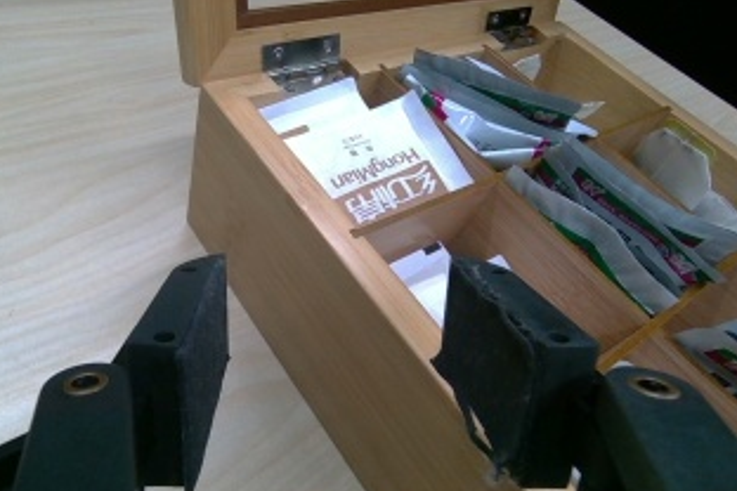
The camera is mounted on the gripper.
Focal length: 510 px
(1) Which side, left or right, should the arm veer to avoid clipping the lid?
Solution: right
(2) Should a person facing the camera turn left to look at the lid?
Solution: no
